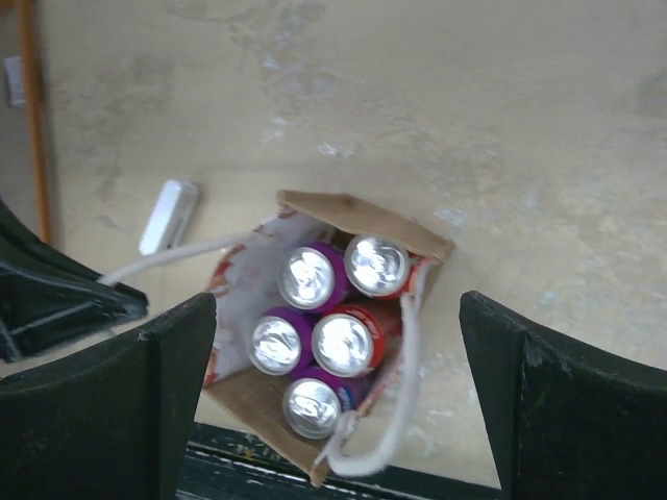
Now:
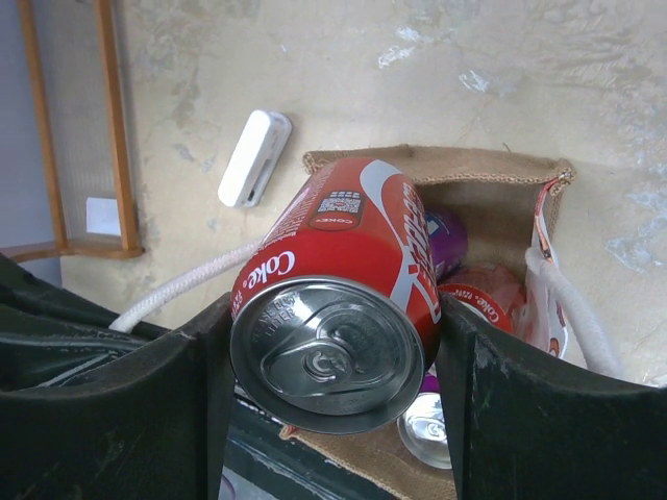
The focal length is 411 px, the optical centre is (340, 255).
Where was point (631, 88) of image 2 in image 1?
[420, 146]
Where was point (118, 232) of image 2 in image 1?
hidden
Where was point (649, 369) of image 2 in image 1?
hidden
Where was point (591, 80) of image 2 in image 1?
[398, 143]
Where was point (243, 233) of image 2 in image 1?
[162, 284]
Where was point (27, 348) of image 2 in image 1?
moved
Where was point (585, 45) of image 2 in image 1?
[390, 122]
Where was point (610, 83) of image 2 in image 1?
[408, 144]
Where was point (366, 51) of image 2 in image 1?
[251, 134]
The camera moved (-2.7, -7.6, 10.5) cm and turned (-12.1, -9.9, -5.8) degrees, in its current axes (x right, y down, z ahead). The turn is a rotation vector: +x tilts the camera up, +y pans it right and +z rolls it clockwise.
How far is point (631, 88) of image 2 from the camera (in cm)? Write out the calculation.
Match in image 1: (420, 146)
Lens distortion: small
With the camera's turn undone = (420, 146) rotated by (12.1, 9.9, 5.8) degrees = (525, 51)
Parallax in x = 525 − 631 = -106 px
Pixels from centre = 525 − 340 = 185 px
Depth = (focal length × move right − pixels from centre × move ahead) ÷ parallax = (411 × (-2.7) − 185 × 10.5) ÷ (-106) = (-1109.7 − 1942.5) ÷ (-106) = -3052.2 ÷ (-106) = 28.8 cm
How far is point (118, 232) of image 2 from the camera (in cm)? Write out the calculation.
Match in image 1: hidden, so can't triangulate
Estimated depth ≈ 55.0 cm
